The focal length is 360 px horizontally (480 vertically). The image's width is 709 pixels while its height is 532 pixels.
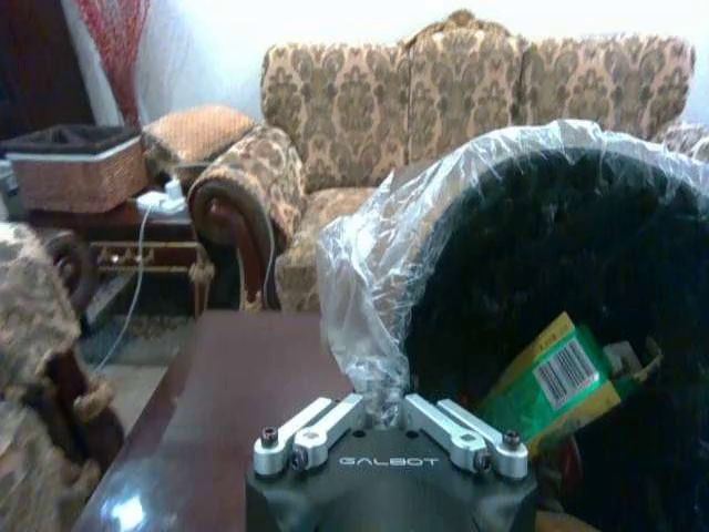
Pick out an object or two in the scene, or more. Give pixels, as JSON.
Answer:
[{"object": "black bin", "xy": [576, 277]}, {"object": "barcode", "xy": [556, 381]}]

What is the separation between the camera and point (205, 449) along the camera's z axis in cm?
70.7

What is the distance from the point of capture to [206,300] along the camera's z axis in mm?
1589

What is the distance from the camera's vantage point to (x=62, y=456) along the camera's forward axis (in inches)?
40.35

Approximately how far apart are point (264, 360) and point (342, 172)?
3.707 feet

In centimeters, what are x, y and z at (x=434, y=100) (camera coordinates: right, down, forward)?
(37.7, -63.2, 179.7)

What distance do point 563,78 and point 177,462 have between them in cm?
194.0

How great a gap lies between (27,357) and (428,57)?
1.756 meters

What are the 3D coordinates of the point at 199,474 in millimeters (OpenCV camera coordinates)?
(-298, 289, 666)

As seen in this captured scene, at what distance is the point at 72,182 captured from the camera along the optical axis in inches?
60.15

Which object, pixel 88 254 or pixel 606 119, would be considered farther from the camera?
pixel 606 119

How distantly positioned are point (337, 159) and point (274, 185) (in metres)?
0.428

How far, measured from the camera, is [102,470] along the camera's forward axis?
1.147m

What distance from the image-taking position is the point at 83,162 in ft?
4.895

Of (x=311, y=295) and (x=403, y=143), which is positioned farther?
(x=403, y=143)

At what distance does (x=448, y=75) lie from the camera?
177.3 cm

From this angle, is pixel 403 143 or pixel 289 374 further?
pixel 403 143

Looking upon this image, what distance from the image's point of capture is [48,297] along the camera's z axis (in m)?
0.986
